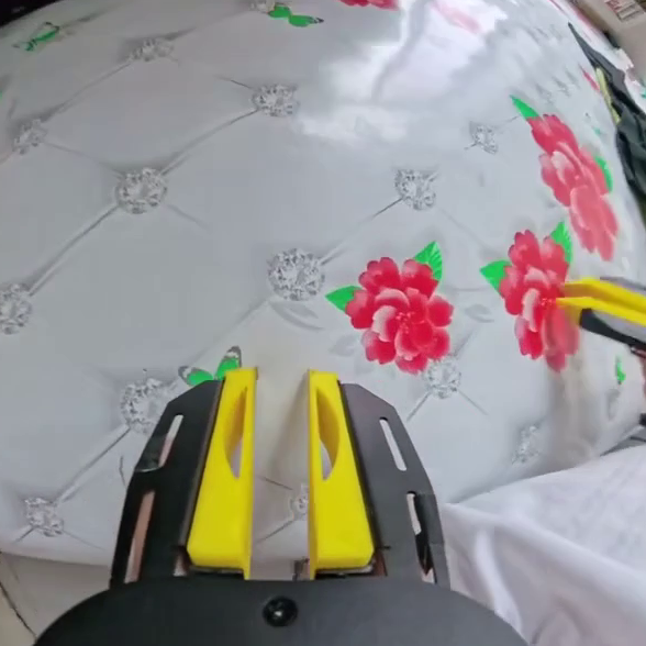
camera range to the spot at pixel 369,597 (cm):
4
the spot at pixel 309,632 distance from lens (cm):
4
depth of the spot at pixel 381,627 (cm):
4
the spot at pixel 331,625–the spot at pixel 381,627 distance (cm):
1
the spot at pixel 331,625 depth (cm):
4
